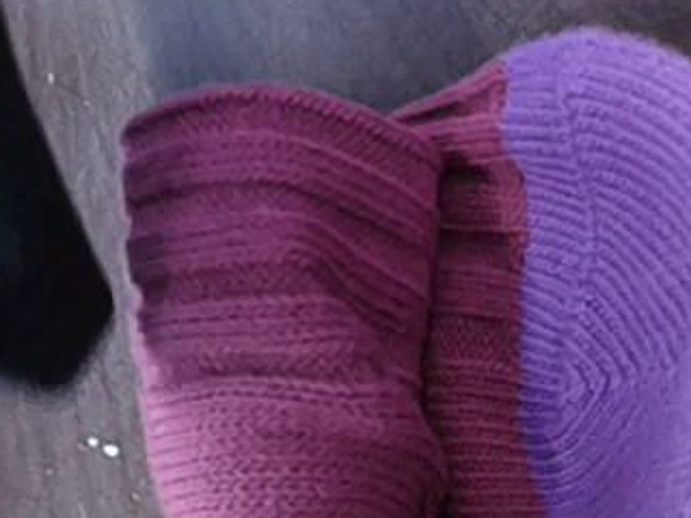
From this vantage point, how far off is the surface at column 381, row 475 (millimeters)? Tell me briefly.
The distance from the camera to the surface at column 381, row 475 is 76 mm.

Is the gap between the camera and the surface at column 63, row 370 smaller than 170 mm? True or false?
True

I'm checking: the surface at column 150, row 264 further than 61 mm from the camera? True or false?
True

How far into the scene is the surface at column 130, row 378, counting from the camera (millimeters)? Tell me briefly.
The surface at column 130, row 378 appears at a camera distance of 145 mm.

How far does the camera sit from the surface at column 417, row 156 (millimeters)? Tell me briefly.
The estimated depth of the surface at column 417, row 156 from the camera is 90 mm.

